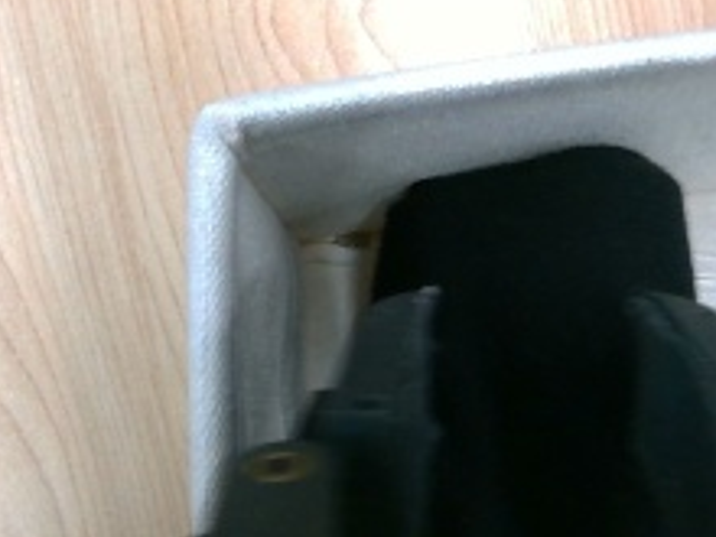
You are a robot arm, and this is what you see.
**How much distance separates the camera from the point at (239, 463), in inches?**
2.8 inches.

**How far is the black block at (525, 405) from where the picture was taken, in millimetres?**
137 millimetres.

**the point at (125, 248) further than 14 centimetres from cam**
Yep.

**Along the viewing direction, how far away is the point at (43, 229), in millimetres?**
202 millimetres.

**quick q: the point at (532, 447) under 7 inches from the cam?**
Yep.

